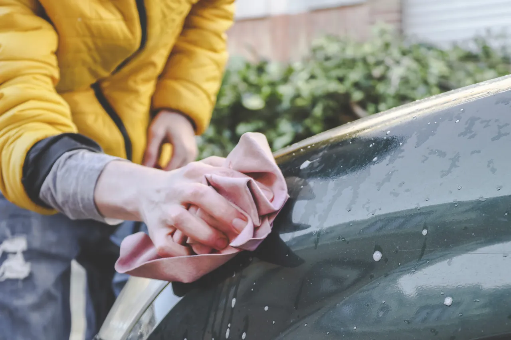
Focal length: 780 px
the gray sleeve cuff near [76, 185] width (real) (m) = 0.086
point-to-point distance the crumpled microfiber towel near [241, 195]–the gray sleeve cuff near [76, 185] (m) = 0.233
